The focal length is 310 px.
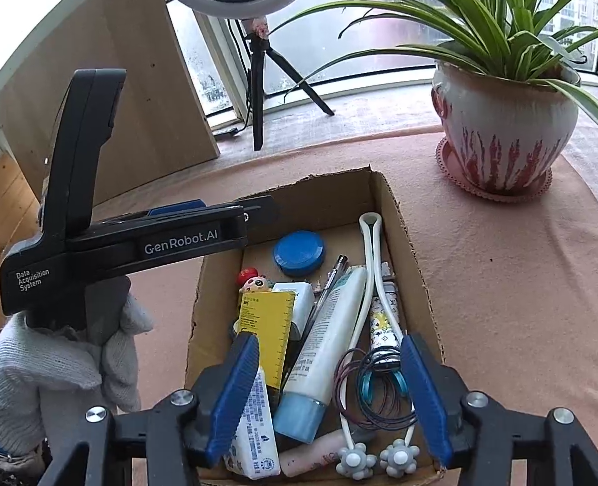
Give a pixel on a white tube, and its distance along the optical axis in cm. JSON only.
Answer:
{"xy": [326, 336], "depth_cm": 20.4}

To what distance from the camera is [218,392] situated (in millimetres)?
80

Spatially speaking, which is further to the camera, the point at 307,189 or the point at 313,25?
the point at 313,25

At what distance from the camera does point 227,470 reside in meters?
0.184

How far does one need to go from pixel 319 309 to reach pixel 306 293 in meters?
0.017

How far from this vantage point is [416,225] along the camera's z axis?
0.990 ft

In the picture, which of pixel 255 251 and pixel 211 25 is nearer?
pixel 255 251

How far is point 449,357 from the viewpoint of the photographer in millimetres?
209

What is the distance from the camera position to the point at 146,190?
0.545 meters

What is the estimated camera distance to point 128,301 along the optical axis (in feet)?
0.485

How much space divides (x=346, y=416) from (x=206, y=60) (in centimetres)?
63.3

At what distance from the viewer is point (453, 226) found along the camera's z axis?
28.6cm

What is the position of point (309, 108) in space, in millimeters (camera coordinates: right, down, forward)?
(16, -258, 553)

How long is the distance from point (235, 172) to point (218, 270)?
0.756 feet

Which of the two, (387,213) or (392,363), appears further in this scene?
(387,213)

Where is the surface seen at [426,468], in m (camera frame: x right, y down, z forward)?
(0.073, 0.134, 0.136)

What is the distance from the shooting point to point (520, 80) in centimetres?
19.7

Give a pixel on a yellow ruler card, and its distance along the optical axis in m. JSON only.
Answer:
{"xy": [271, 326], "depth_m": 0.229}

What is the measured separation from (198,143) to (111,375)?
17.89 inches
